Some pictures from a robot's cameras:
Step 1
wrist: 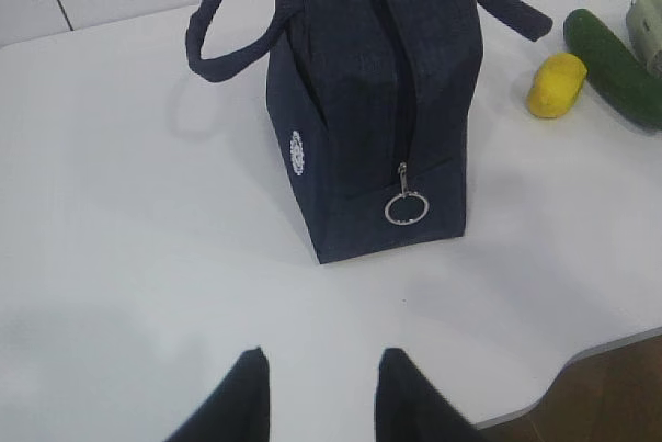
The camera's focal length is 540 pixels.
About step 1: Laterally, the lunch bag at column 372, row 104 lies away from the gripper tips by 0.03 meters to the right.
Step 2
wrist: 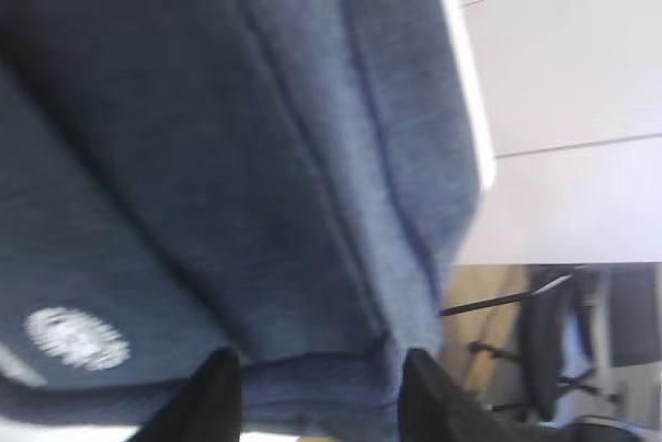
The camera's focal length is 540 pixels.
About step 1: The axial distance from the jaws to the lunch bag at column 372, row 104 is 0.22 meters.
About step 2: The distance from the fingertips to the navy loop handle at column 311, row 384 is 0.01 meters.
